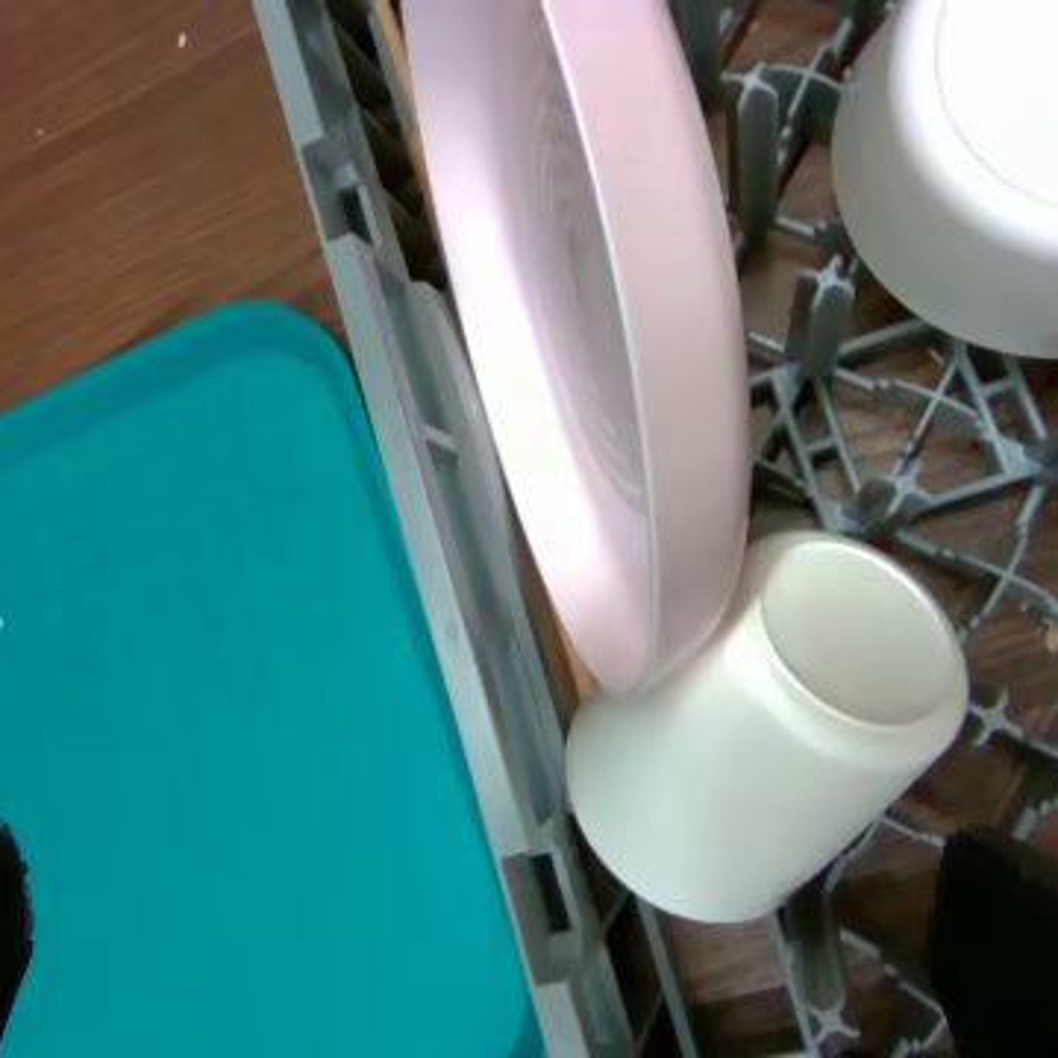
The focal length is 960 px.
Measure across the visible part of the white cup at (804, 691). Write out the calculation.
True size ≈ 9.4 cm
Edges: (610, 872), (918, 586)
Size in the image = √((918 - 610)² + (872 - 586)²) = 420 px
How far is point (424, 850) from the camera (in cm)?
33.0
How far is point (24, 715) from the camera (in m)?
0.381
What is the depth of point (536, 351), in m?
0.264
